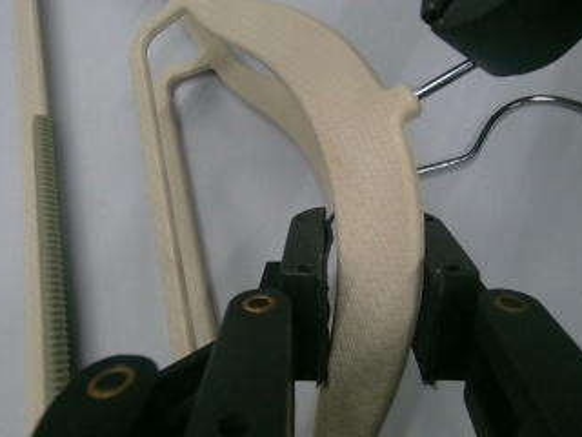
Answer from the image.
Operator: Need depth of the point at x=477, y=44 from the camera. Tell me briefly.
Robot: I'd say 6.5 cm.
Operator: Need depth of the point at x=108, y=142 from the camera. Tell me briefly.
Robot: I'd say 16.2 cm.
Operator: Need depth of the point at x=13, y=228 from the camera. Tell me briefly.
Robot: I'd say 15.6 cm.
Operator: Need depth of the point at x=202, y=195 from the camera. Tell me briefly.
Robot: I'd say 14.5 cm.
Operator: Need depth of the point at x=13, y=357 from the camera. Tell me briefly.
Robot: I'd say 13.8 cm.
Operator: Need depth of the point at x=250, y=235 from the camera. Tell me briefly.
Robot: I'd say 13.6 cm.
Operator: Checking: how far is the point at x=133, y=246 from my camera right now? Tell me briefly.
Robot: About 14.3 cm from the camera.
